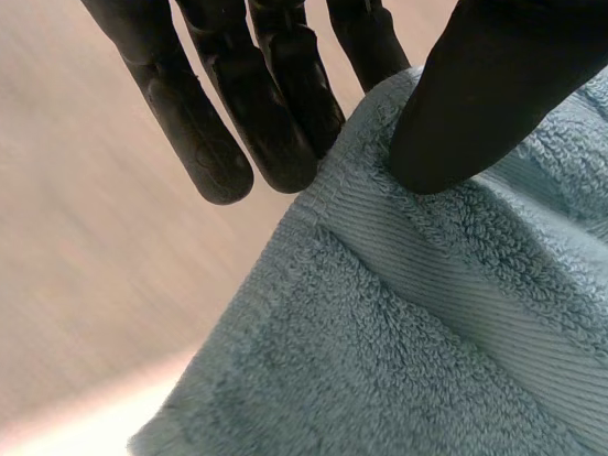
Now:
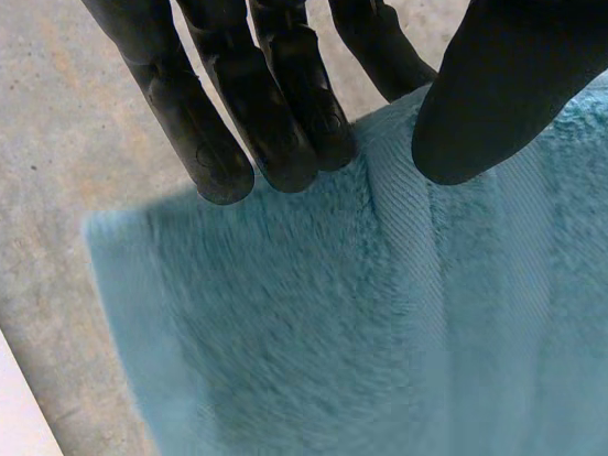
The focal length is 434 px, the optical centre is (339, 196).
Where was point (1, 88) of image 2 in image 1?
out of view
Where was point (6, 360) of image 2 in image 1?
out of view
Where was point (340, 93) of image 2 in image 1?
hidden
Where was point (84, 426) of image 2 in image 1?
out of view
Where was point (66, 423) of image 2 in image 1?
out of view
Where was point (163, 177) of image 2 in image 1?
out of view
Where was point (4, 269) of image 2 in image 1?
out of view
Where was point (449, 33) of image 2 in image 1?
hidden
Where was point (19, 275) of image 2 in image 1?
out of view
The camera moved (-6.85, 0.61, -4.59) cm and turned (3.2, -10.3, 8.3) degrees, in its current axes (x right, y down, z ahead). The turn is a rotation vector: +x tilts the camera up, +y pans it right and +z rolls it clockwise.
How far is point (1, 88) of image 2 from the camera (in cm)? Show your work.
In image 1: out of view, so can't triangulate
Estimated depth ≈ 60.2 cm
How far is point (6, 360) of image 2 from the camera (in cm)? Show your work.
In image 1: out of view, so can't triangulate
Estimated depth ≈ 56.0 cm
